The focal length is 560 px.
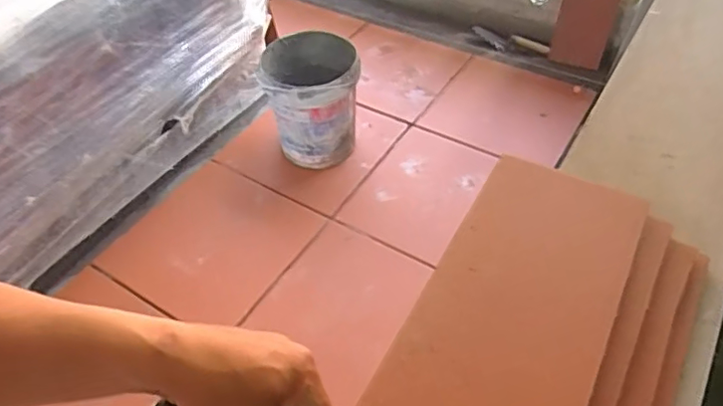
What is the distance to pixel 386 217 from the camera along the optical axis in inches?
67.60

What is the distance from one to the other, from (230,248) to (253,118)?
565 millimetres

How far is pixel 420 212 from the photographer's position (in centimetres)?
170.0

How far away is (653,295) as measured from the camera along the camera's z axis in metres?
0.467

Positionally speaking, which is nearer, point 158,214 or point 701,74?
point 701,74

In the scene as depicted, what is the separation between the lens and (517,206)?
502 mm

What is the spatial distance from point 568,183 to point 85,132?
4.170ft

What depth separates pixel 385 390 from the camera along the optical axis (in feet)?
1.324

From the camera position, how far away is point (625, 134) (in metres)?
0.657

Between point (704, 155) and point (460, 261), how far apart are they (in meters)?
0.360

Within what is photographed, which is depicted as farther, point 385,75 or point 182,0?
point 385,75

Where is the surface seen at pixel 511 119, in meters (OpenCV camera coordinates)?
(0.515, -0.286, 1.925)

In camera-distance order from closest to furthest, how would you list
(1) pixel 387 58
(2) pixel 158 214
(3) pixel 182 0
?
(3) pixel 182 0, (2) pixel 158 214, (1) pixel 387 58

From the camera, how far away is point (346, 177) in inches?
72.50

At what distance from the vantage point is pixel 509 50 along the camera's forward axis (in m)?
2.268

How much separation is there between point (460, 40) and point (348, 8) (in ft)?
1.821

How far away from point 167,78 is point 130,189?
34.8cm

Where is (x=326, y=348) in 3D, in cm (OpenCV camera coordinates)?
(-8.7, 35.8, 137.6)

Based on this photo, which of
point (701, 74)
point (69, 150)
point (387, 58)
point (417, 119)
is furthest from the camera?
point (387, 58)

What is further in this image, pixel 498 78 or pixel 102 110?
pixel 498 78

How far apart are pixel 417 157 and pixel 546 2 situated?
84.7 centimetres

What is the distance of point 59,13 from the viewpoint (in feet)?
4.135

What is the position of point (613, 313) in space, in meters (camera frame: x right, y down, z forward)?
(0.199, 0.087, 0.441)
